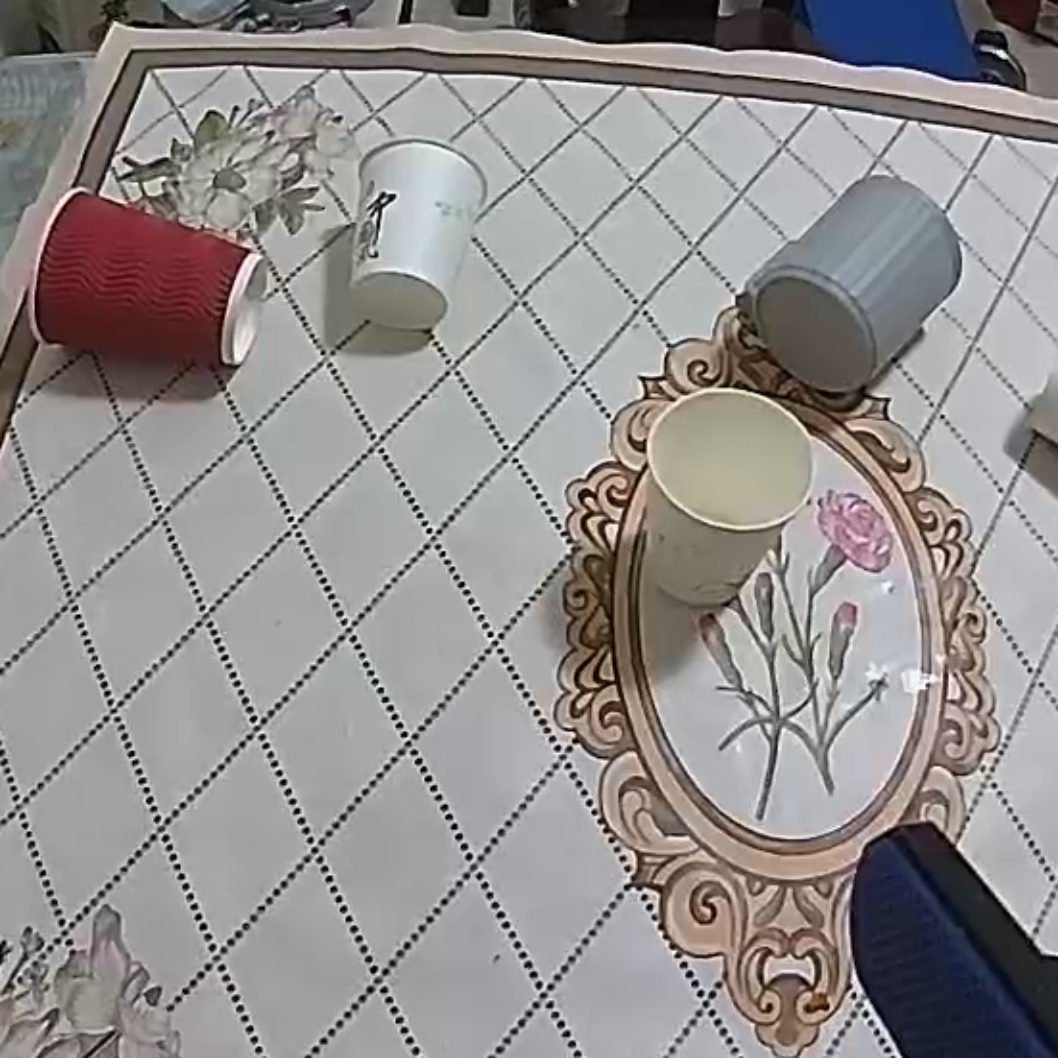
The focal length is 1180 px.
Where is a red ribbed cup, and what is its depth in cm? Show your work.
Pixel: (143, 304)
Edges: (125, 363), (166, 219)
Size in the image = √((166 - 125)² + (363 - 219)²) = 150 px
True size ≈ 7.9 cm
Depth = focal length × true size / size in the image = 1180 × 7.9 / 150 = 62.1 cm
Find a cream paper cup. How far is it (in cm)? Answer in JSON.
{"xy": [721, 496], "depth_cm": 48.4}
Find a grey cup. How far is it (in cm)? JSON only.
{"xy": [855, 285], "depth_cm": 55.3}
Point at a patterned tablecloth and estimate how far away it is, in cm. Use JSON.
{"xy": [273, 722], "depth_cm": 52.1}
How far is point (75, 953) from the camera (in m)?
0.464
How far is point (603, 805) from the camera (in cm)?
49.1
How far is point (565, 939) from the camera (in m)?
0.459
